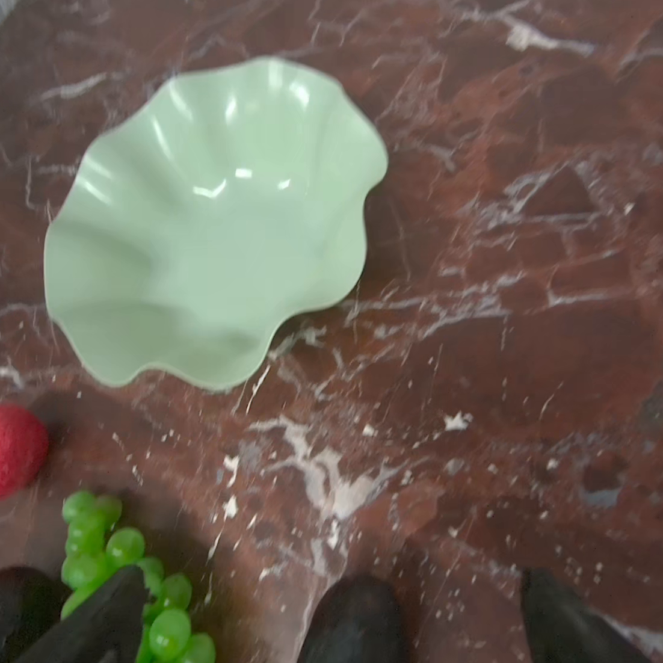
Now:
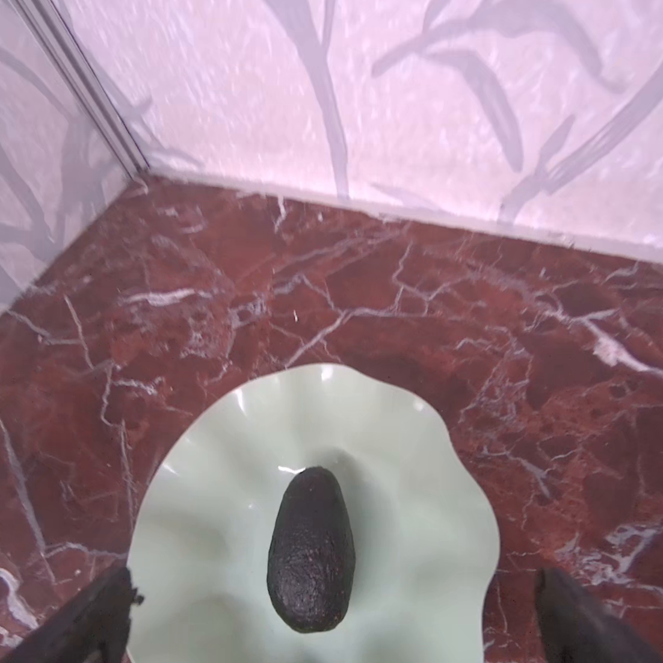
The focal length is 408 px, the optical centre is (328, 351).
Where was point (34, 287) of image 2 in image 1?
out of view
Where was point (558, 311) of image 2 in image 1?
[474, 12]
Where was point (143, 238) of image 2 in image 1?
[48, 38]
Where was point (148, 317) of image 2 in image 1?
[62, 109]
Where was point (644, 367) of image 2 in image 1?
[554, 43]
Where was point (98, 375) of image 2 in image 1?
[19, 169]
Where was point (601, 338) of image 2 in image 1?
[515, 27]
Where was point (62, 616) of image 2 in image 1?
on the gripper
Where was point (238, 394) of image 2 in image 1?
[141, 114]
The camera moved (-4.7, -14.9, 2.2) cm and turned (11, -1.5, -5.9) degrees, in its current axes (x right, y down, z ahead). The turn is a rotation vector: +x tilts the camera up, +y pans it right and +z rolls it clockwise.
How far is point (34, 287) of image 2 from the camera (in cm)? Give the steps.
Same point in image 1: out of view, so can't triangulate
Estimated depth ~ 55.2 cm
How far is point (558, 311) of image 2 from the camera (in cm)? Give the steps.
Same point in image 1: (474, 12)
Lens distortion: small, but non-square pixels can throw off triangulation
Estimated depth ~ 35.8 cm
